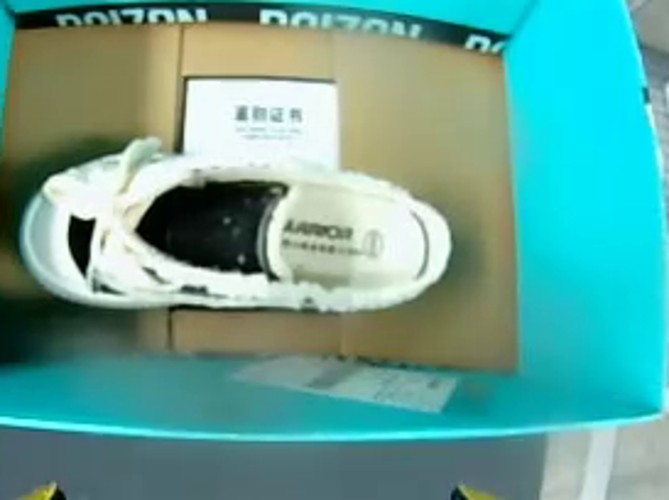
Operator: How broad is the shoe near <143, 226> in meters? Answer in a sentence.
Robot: Width-wise, the shoe near <143, 226> comes in at 0.077 m.
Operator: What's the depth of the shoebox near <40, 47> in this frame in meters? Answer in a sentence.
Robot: Relative to the camera, the shoebox near <40, 47> sits at a depth of 0.335 m.
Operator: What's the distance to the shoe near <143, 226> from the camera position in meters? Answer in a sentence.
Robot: Measured from the camera, the shoe near <143, 226> is 0.284 m away.
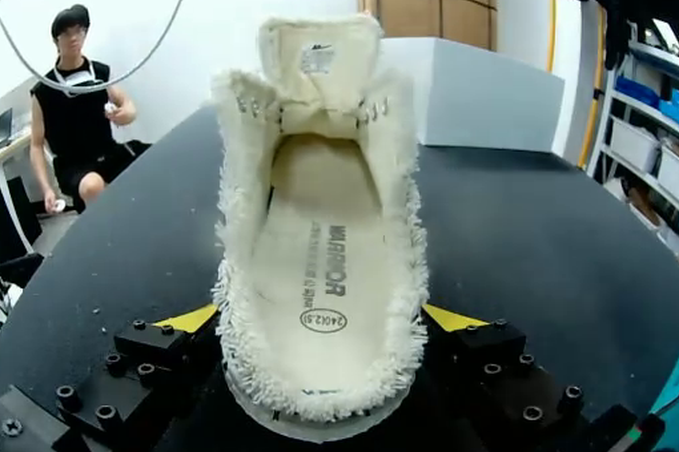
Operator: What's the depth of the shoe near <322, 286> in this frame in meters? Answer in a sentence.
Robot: Relative to the camera, the shoe near <322, 286> sits at a depth of 0.115 m.
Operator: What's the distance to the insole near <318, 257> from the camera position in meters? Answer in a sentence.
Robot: Measured from the camera, the insole near <318, 257> is 0.129 m away.
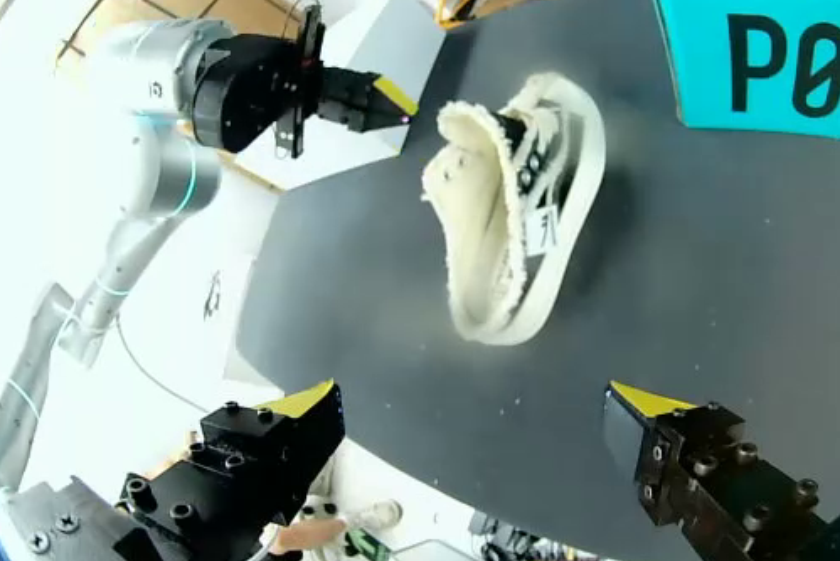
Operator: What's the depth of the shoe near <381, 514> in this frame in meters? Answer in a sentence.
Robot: Relative to the camera, the shoe near <381, 514> sits at a depth of 1.081 m.
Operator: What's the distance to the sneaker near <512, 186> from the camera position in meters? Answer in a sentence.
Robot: Measured from the camera, the sneaker near <512, 186> is 0.238 m away.
